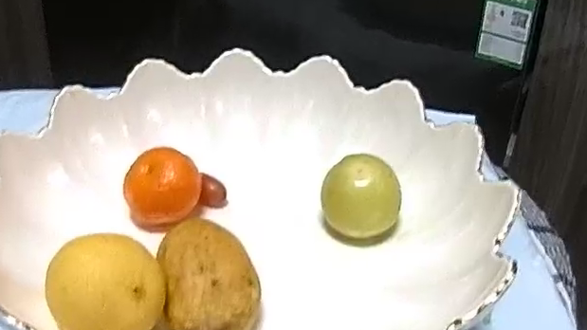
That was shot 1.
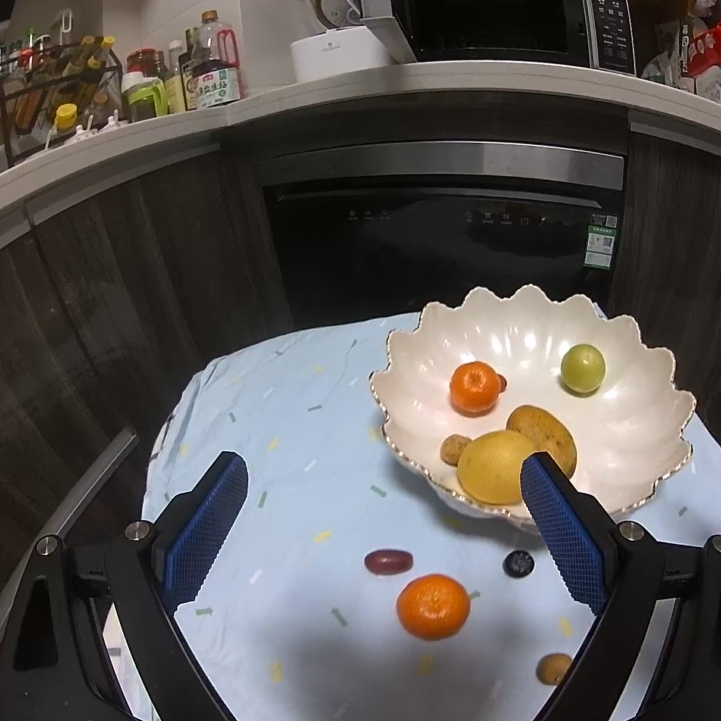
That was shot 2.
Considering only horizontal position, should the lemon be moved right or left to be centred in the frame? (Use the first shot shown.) right
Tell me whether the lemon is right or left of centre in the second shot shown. right
